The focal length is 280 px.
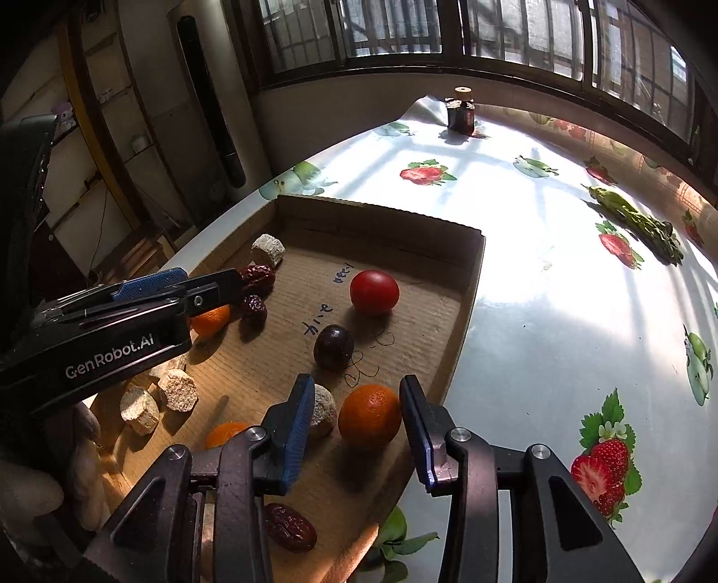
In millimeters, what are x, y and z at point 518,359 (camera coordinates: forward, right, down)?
(152, 105, 32)

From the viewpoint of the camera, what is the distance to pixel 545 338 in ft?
0.51

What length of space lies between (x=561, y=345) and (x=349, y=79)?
1.47 meters

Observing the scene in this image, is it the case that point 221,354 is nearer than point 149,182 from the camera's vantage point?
Yes

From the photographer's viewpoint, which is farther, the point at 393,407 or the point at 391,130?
the point at 391,130

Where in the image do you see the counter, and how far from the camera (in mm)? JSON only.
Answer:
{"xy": [560, 314], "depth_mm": 164}

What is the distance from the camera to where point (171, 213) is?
150.2cm

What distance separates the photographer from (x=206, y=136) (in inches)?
53.76

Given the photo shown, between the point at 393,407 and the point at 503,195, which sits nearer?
the point at 393,407

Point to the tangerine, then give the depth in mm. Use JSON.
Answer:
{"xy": [369, 416], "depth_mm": 110}

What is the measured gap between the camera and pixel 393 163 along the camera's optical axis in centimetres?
34.7

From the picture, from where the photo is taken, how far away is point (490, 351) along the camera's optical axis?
15.9 cm

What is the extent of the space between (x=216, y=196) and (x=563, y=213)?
2.07 metres

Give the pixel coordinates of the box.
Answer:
[471,286]

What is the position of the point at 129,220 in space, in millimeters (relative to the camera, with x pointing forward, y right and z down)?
(1291, -1476, -584)

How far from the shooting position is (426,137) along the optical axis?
1.359ft

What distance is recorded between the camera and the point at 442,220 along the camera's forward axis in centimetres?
18.7

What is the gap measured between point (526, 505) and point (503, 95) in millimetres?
1249

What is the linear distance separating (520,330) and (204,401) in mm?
221

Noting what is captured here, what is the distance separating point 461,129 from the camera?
42.6 centimetres
